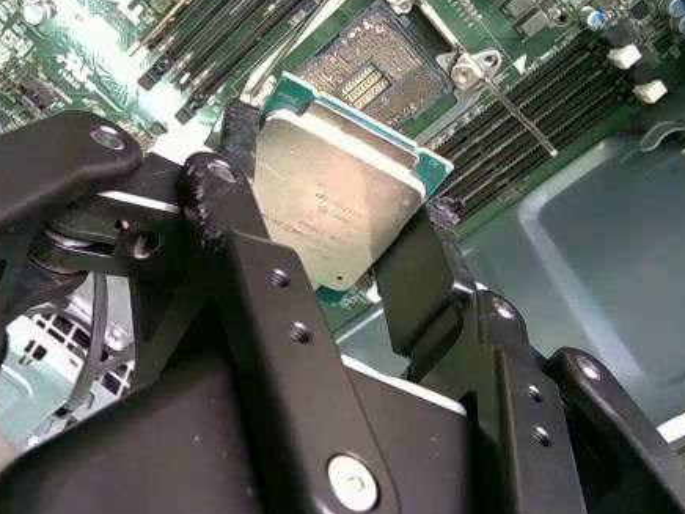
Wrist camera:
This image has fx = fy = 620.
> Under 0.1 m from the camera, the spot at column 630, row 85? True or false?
False
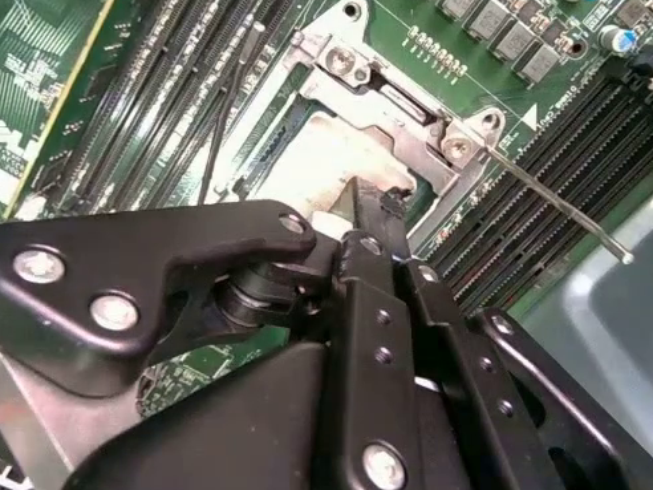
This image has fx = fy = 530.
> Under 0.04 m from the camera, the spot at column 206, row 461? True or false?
False
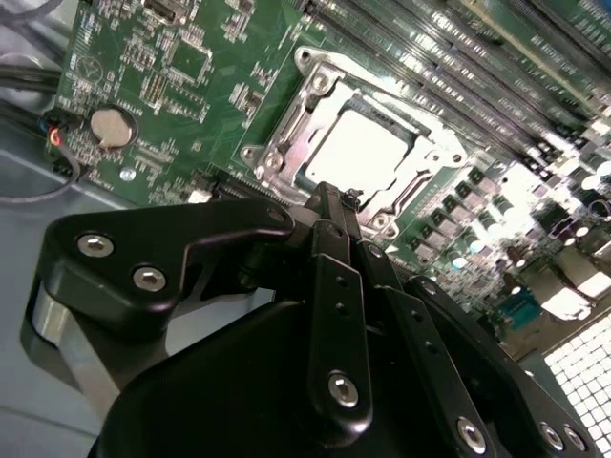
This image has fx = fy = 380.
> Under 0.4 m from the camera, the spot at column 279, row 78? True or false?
True
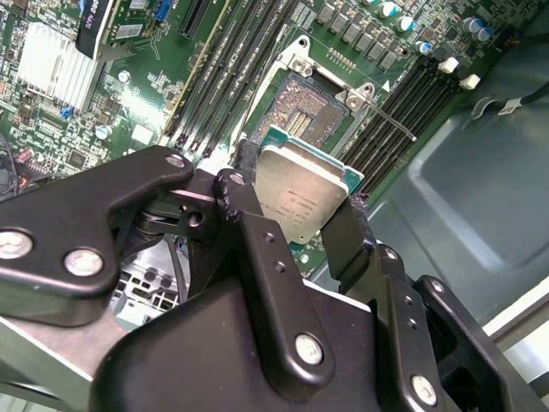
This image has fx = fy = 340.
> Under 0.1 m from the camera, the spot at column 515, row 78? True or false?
False
